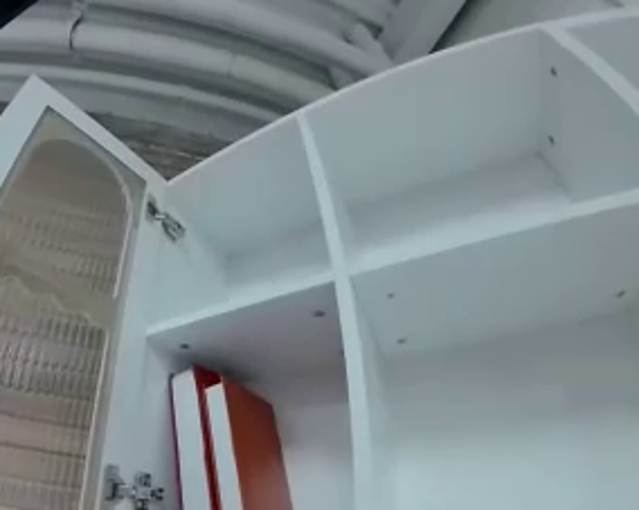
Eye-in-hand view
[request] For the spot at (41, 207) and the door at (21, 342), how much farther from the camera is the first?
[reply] 3.5 inches
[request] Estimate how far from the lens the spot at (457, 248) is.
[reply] 13.7 inches
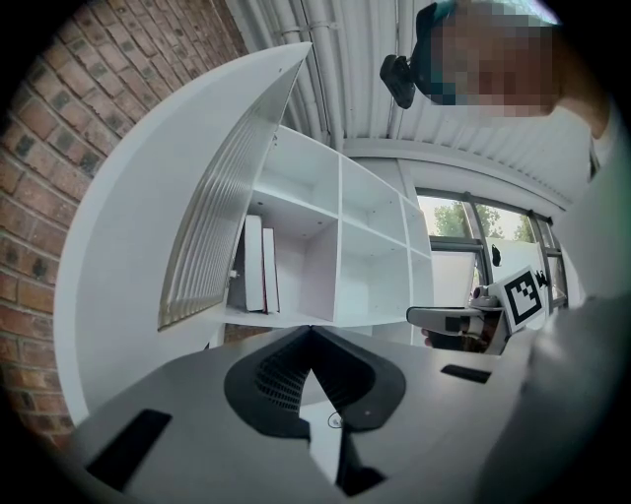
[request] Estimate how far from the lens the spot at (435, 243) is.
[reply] 50.2 inches
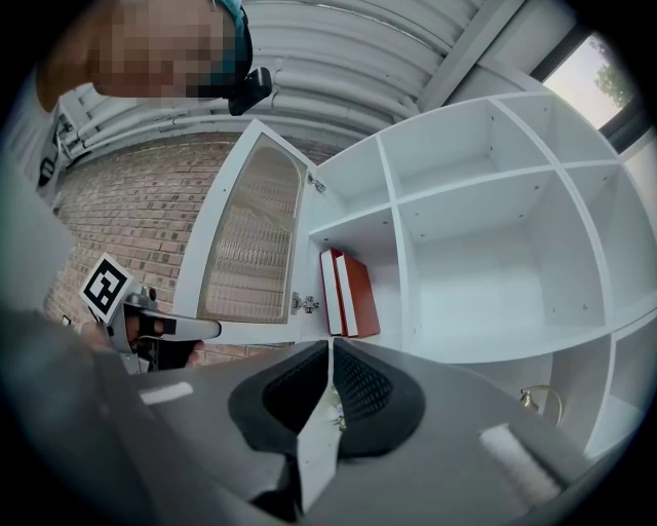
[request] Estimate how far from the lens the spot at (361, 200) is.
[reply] 27.2 inches
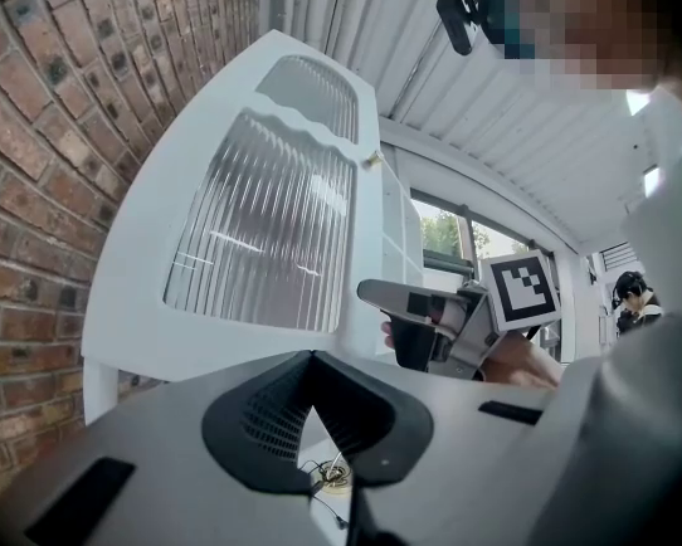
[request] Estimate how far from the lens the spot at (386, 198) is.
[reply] 30.5 inches
